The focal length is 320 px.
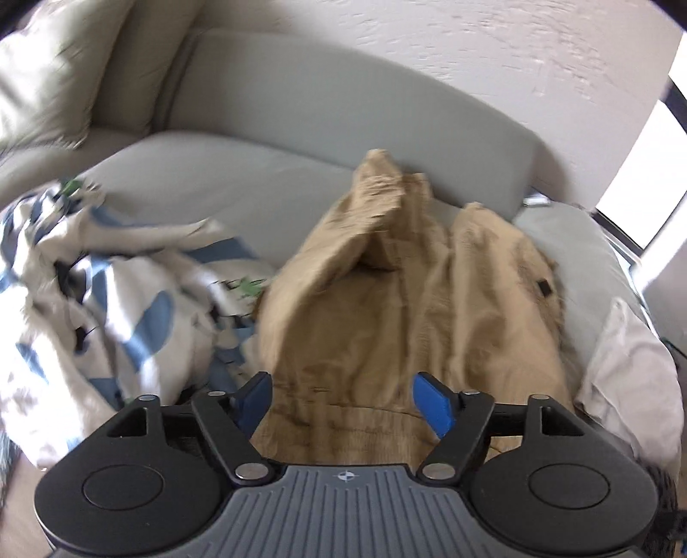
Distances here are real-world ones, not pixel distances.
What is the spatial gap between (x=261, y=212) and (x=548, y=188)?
0.800 m

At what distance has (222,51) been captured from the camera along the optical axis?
488 millimetres

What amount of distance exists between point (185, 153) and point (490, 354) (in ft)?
1.881

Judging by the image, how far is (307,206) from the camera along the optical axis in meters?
0.459

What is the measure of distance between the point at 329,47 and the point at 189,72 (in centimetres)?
31.1

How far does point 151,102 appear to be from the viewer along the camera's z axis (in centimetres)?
49.9

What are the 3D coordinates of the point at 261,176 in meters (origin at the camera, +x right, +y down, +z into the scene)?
(-0.143, -0.208, 0.488)

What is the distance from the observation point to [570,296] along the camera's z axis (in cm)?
46.0

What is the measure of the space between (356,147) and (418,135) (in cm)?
13.2

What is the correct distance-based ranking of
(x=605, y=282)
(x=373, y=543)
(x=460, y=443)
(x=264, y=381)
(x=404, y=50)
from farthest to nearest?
(x=404, y=50) > (x=605, y=282) > (x=264, y=381) > (x=460, y=443) > (x=373, y=543)

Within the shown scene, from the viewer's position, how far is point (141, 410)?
7.8cm

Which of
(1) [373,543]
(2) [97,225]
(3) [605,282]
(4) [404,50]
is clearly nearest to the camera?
(1) [373,543]

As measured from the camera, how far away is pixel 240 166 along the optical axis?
1.601ft

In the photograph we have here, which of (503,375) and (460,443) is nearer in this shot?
(460,443)

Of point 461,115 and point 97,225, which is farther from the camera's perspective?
point 461,115

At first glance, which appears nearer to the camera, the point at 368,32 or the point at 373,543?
the point at 373,543

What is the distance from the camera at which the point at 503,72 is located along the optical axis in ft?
1.787

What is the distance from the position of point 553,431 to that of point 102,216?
386mm

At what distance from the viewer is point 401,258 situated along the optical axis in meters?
0.401

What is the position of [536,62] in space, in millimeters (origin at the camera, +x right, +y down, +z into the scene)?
(460, -579, 498)

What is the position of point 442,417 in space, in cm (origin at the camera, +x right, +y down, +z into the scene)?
(3.3, 4.1, 10.2)

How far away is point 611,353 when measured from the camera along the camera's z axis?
1.163ft

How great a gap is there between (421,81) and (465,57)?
16.4cm
